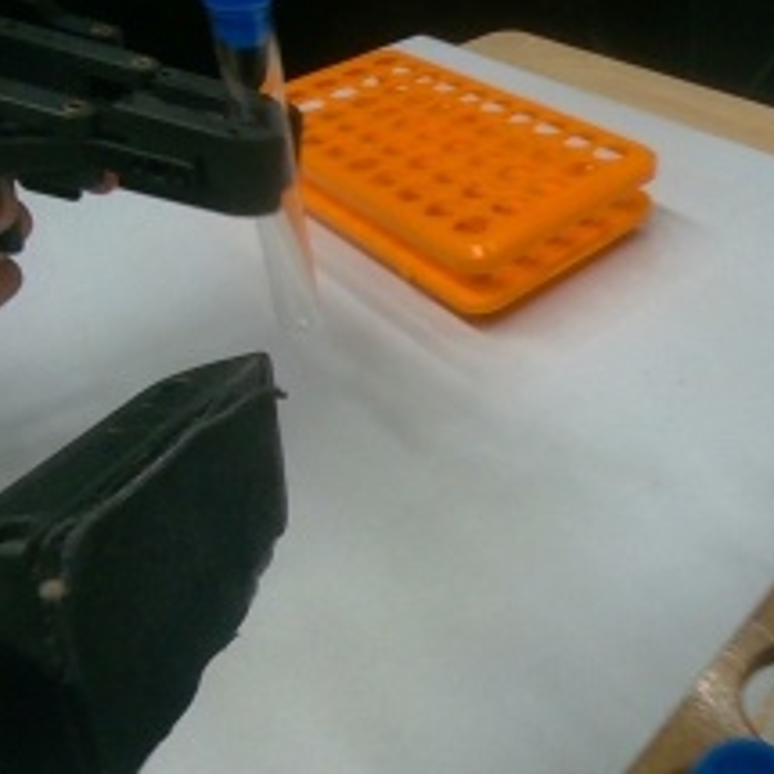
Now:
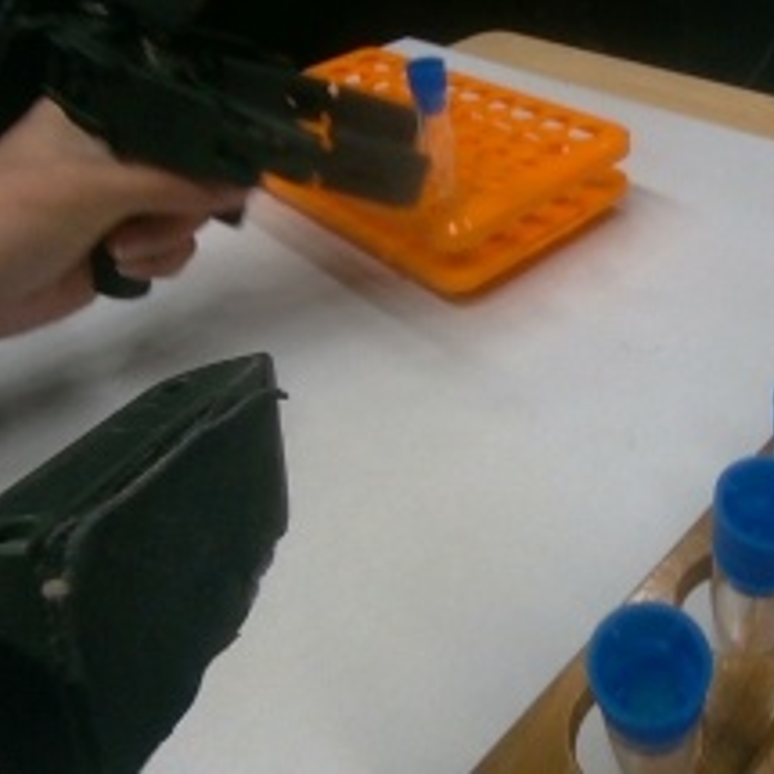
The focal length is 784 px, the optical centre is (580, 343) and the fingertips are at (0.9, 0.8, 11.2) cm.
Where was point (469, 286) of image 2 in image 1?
[492, 307]
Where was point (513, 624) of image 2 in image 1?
[543, 673]
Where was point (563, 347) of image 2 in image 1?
[587, 376]
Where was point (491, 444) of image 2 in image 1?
[513, 478]
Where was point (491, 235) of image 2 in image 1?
[516, 257]
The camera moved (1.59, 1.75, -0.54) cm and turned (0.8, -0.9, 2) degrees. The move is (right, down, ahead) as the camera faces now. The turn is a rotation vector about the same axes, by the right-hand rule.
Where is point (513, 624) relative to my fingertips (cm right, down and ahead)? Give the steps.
In image 1: (543, 673)
Lens distortion: small
With the camera's turn undone = (543, 673) rotated by (-0.8, 0.9, -2) degrees = (567, 687)
Shift in y = 687 − 624 = 63 px
Pixels from centre = 687 − 343 = 344 px
Depth = (focal length × move down − pixels from centre × move ahead) ÷ shift = (784 × 1.75 − 344 × (-0.54)) ÷ 63 = (1372 − (-185.76)) ÷ 63 = 1557.76 ÷ 63 = 24.7 cm
Right of the camera = (x − centre x) × depth ÷ focal length = (513 − 580) × 24.7 ÷ 784 = -2.1 cm
Down from the camera = (y − centre y) × depth ÷ focal length = (624 − 343) × 24.7 ÷ 784 = 8.9 cm
Offset = (right, down, depth) − fingertips = (-2.1, 8.9, 24.7) − (0.9, 0.8, 11.2) = (-3.0, 8.1, 13.5) cm
Between the fingers? no
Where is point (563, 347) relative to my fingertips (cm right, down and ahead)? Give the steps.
In image 1: (587, 376)
Lens distortion: small
With the camera's turn undone = (587, 376) rotated by (-0.8, 0.9, -2) degrees = (601, 387)
Shift in y = 387 − 347 = 40 px
Pixels from centre = 387 − 343 = 44 px
Depth = (focal length × move down − pixels from centre × move ahead) ÷ shift = (784 × 1.75 − 44 × (-0.54)) ÷ 40 = (1372 − (-23.76)) ÷ 40 = 1395.76 ÷ 40 = 34.9 cm
Right of the camera = (x − centre x) × depth ÷ focal length = (563 − 580) × 34.9 ÷ 784 = -0.8 cm
Down from the camera = (y − centre y) × depth ÷ focal length = (347 − 343) × 34.9 ÷ 784 = 0.2 cm
Offset = (right, down, depth) − fingertips = (-0.8, 0.2, 34.9) − (0.9, 0.8, 11.2) = (-1.7, -0.6, 23.7) cm
Between the fingers? no
